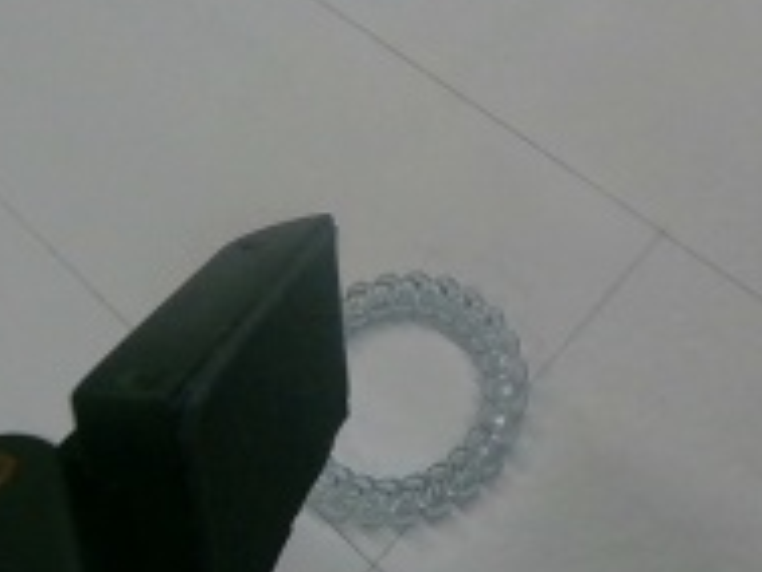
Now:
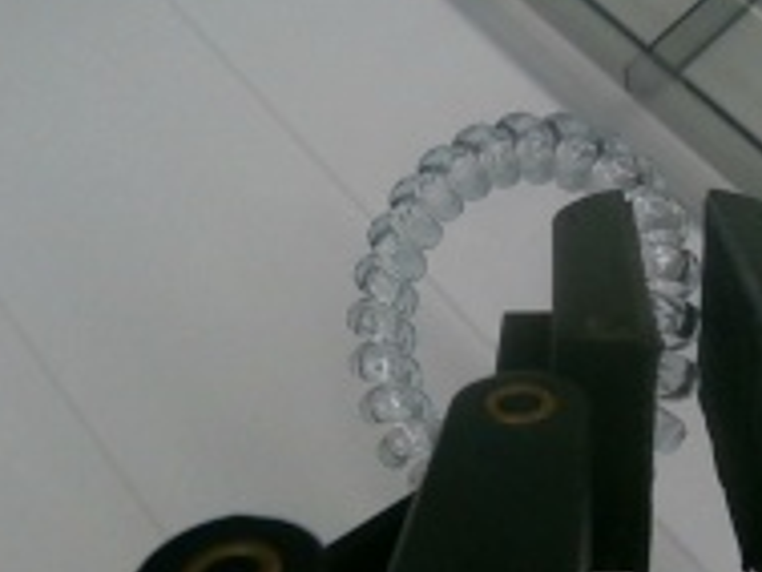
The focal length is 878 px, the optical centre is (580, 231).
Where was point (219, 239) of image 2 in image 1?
out of view
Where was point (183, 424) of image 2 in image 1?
[59, 123]
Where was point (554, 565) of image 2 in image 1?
on the gripper
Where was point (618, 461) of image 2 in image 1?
on the gripper
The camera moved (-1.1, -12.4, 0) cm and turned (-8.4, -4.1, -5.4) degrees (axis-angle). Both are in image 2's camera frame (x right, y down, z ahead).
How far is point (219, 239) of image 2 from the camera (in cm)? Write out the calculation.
In image 1: out of view, so can't triangulate
Estimated depth ~ 24.5 cm
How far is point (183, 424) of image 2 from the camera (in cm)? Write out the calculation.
In image 1: (59, 123)
Lens distortion: small
Without the rotation = (59, 123) rotated by (8.4, 4.1, 5.4) degrees = (144, -50)
Parallax in y = -50 - 424 = -474 px
Pixels from centre = -50 - 231 = -281 px
Depth = (focal length * move down - pixels from centre * move ahead) / parallax = (878 * (-12.4) - (-281) * 0) / (-474) = (-10887.2 - 0) / (-474) = -10887.2 / (-474) = 23.0 cm
